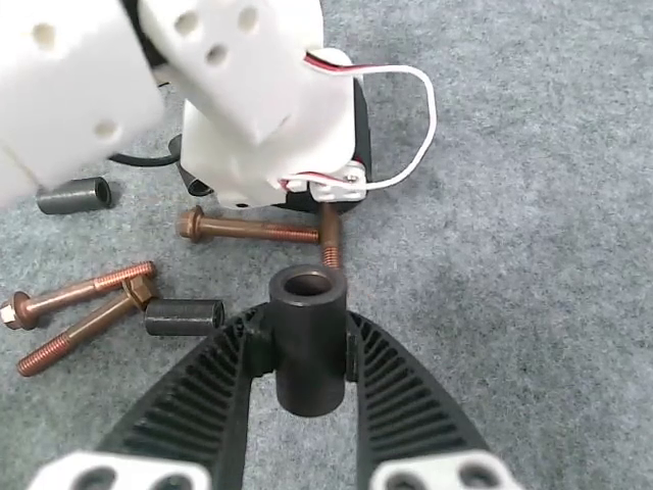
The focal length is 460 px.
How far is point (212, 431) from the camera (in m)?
0.087
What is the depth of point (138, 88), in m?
0.095
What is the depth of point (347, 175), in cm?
16.1
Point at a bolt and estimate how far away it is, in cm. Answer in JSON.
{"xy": [139, 290], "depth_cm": 23.0}
